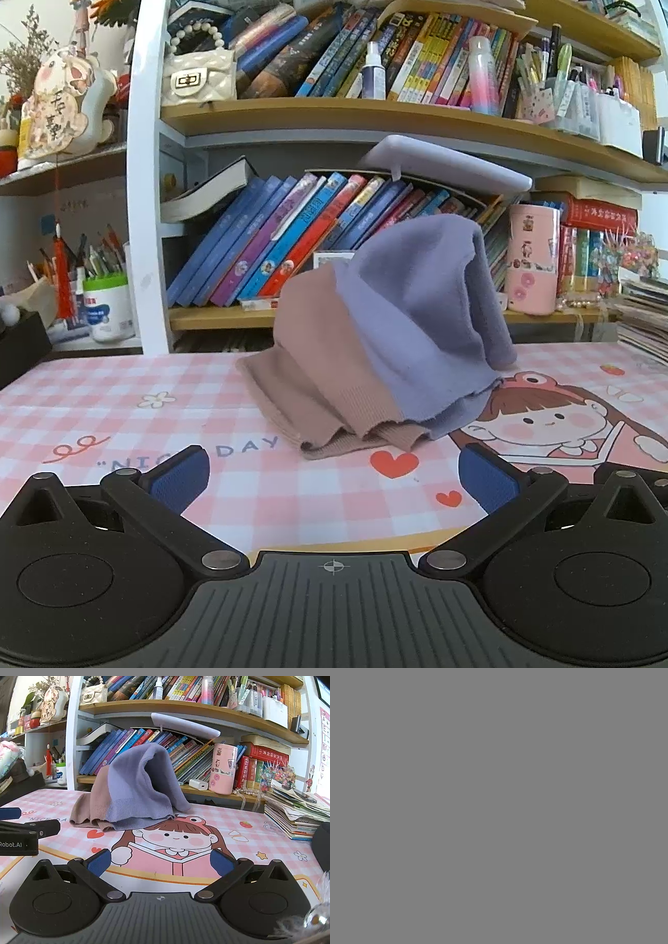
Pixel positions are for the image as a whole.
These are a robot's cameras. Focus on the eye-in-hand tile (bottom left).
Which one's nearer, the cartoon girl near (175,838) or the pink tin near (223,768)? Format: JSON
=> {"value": "cartoon girl"}
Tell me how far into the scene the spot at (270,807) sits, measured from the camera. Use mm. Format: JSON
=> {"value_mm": 412}
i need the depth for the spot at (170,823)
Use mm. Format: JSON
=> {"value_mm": 336}
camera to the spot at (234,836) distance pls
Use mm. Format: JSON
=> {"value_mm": 301}
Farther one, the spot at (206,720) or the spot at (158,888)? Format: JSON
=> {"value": "spot at (206,720)"}
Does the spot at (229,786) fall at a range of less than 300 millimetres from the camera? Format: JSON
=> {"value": false}
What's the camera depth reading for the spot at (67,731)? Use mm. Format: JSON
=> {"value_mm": 437}
